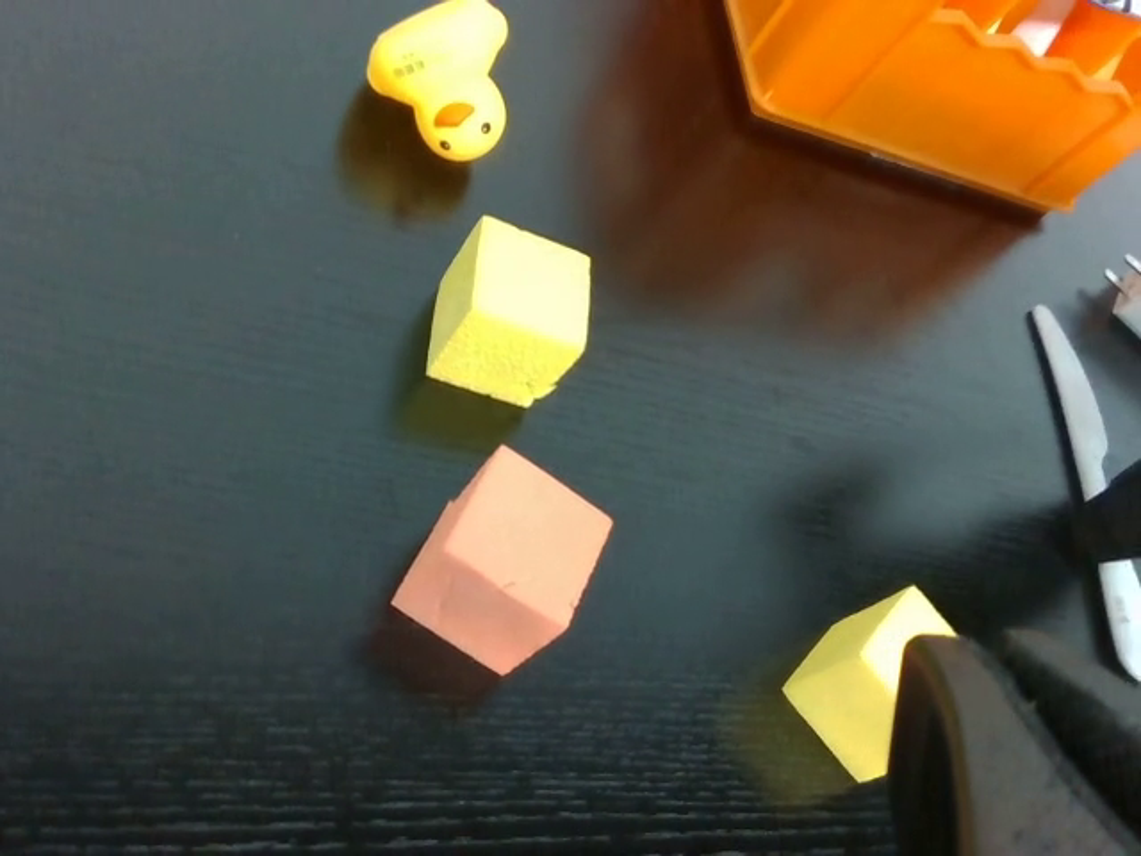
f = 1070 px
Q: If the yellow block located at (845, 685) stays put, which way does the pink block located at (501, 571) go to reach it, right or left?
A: right
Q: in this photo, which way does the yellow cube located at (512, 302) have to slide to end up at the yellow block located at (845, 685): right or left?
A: right
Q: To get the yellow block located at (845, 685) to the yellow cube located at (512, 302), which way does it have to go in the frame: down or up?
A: up
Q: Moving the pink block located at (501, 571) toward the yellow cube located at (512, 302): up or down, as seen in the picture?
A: up
